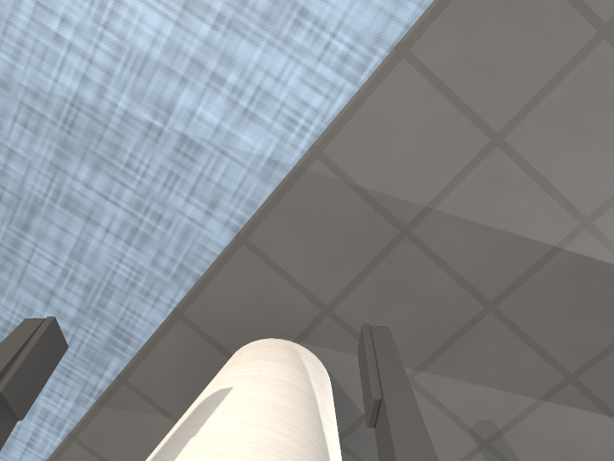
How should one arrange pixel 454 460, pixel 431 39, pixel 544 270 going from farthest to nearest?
1. pixel 454 460
2. pixel 544 270
3. pixel 431 39

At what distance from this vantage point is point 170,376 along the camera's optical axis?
9.25 inches

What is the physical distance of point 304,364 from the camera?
0.661 feet

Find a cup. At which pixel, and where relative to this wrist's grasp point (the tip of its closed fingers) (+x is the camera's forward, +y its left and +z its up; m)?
(259, 411), offset (0.038, -0.009, -0.039)

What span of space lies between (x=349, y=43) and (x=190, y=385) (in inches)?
7.97

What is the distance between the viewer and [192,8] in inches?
7.25

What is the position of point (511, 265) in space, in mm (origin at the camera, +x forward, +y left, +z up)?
(198, -100, -17)

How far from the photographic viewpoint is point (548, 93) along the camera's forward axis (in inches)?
6.96

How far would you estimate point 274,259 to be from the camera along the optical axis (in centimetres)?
21.0

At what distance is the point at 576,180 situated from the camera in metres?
0.18

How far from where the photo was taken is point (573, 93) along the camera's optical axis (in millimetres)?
176

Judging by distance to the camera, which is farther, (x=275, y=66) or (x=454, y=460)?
(x=454, y=460)

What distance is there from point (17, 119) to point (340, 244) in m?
0.18

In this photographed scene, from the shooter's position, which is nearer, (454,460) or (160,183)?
(160,183)

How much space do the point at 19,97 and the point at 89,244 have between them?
0.08m

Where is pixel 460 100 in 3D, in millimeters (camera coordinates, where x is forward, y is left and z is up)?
(181, -69, 59)

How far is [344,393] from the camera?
0.23 m

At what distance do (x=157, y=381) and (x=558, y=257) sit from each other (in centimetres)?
22.7
